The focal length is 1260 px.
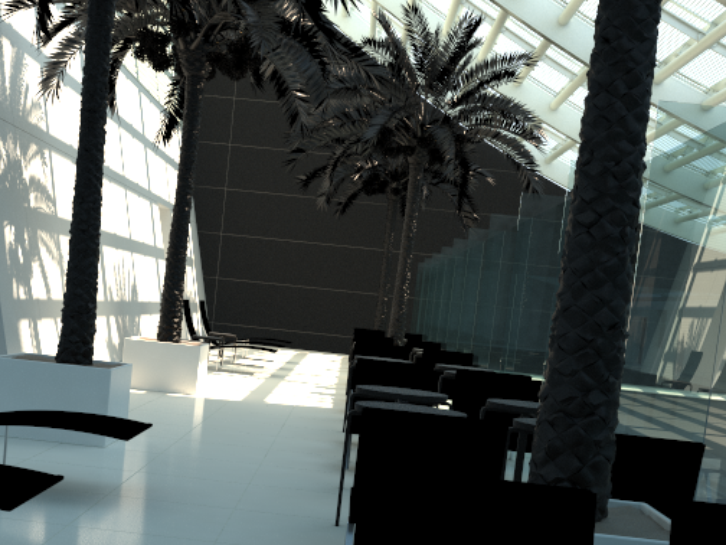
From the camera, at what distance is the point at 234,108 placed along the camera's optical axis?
35.4 metres

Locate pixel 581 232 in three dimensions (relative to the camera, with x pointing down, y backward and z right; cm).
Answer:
(-14, -495, 83)

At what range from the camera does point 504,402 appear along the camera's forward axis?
9175 mm

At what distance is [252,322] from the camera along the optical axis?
116ft

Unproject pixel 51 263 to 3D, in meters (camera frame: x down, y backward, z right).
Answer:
(-0.13, -17.31, -4.32)

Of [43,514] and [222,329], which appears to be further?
[222,329]

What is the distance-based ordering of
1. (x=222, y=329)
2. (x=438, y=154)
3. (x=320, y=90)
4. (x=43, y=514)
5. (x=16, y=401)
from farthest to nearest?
(x=222, y=329)
(x=438, y=154)
(x=320, y=90)
(x=16, y=401)
(x=43, y=514)

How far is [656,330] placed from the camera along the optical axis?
23.8 feet

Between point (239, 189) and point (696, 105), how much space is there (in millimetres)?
28614

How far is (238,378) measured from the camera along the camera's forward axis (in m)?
20.4

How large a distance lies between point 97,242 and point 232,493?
3.19 metres

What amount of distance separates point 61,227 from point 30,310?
2678 millimetres

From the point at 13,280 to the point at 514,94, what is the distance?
16.1 meters

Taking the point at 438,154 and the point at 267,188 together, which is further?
the point at 267,188

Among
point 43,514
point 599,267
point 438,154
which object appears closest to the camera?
point 599,267

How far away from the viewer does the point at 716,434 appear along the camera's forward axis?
7.02 meters

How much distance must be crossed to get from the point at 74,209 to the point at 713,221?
5.59 m

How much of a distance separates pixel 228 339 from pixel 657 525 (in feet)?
101

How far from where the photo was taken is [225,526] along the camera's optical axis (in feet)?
23.5

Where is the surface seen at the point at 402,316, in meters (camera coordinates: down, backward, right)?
(0.85, -23.86, 0.73)

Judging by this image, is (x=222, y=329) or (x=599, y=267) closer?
(x=599, y=267)

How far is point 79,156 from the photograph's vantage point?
10700mm

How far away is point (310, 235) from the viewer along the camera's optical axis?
35361 millimetres
